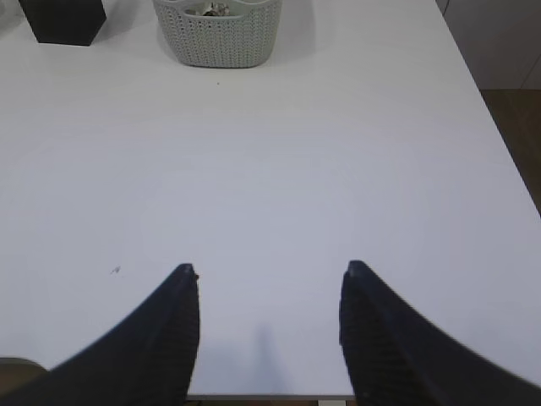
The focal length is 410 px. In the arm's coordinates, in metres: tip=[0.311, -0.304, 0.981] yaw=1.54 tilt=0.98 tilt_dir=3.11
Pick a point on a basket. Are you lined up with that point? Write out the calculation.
Basket: pixel (237, 40)
Spot straight below the gripper: (259, 377)
Offset right in the picture ≈ -0.026 m
Offset up in the picture ≈ 0.362 m
Picture right, in the arm's axes = (cos(yaw), sin(yaw)) = (cos(1.54), sin(1.54)) = (0.031, 1.000)
Picture up, in the arm's axes = (-sin(yaw), cos(yaw)) = (-1.000, 0.031)
Move = offset right * picture right + offset up * picture up = -0.026 * (0.031, 1.000) + 0.362 * (-1.000, 0.031) = (-0.363, -0.015) m
Target = tip + move = (0.311, -0.304) + (-0.363, -0.015) = (-0.052, -0.319) m
Length of the move = sqrt((-0.363)^2 + (-0.015)^2) = 0.363 m
Lined up (within 0.02 m)? 0.363 >= 0.02, so no
